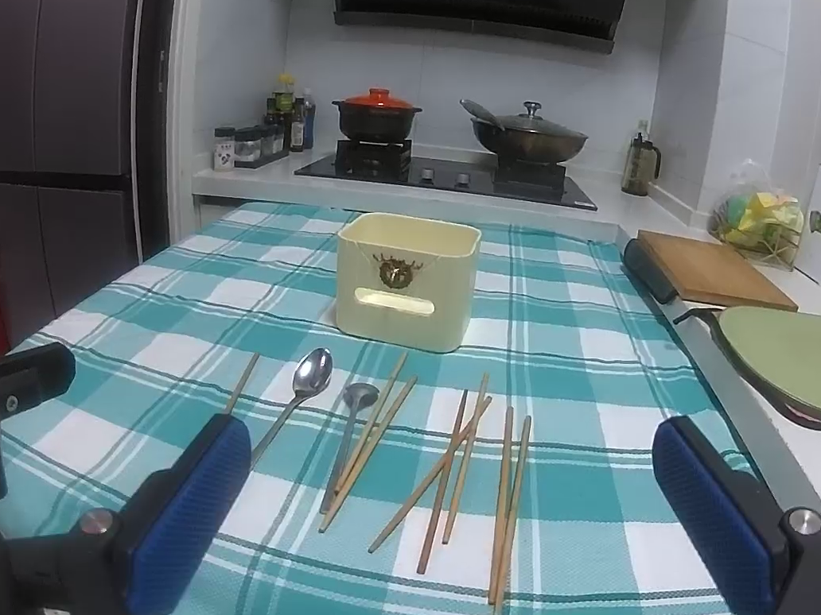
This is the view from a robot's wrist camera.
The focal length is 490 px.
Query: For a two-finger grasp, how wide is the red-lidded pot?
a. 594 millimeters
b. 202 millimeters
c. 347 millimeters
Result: b.
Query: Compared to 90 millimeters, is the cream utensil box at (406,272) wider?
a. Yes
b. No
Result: a.
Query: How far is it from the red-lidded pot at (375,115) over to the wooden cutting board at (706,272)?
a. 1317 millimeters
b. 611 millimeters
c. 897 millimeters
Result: c.
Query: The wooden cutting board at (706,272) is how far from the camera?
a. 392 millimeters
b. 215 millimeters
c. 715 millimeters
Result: c.
